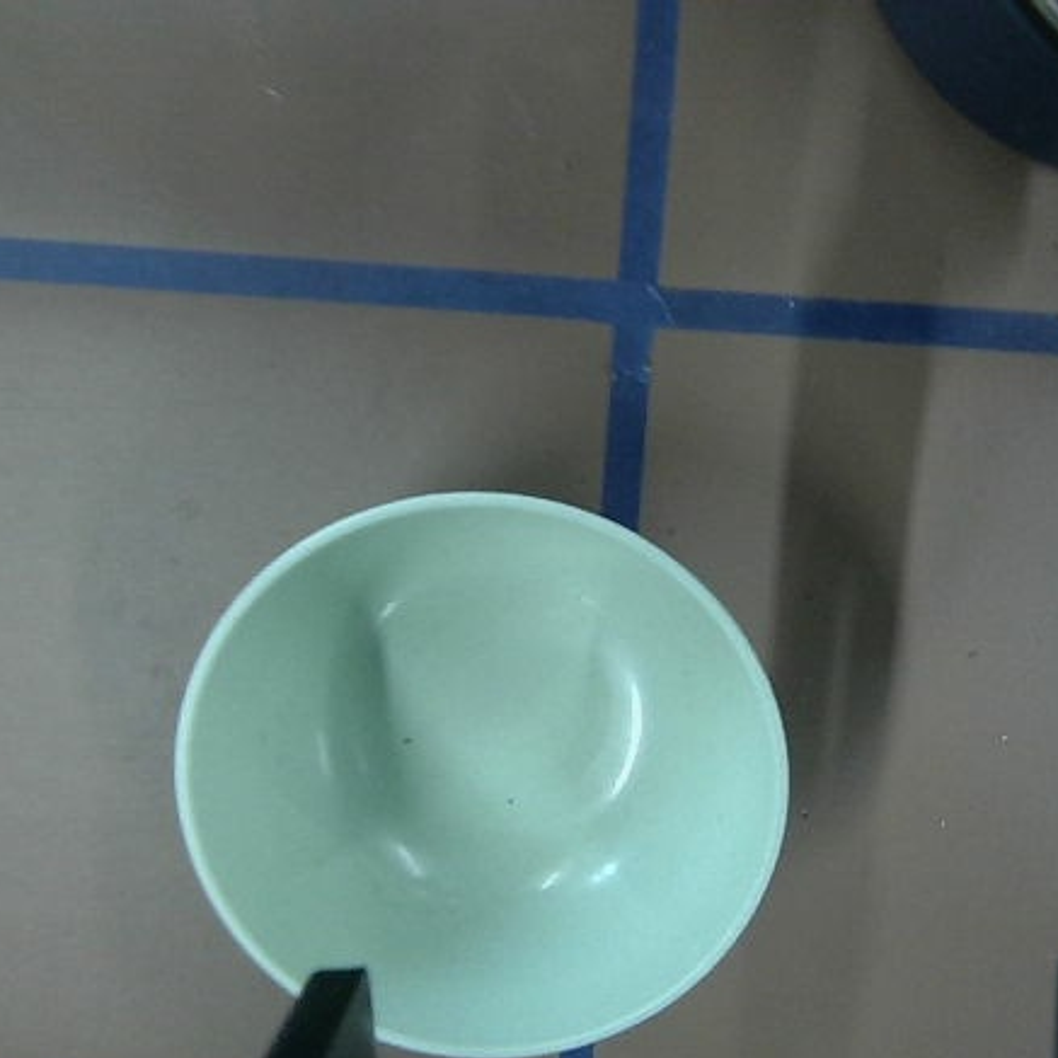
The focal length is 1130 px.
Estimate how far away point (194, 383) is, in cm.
28.0
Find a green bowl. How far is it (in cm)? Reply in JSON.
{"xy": [483, 749], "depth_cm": 29.9}
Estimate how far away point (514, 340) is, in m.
0.277
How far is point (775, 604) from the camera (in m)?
0.293
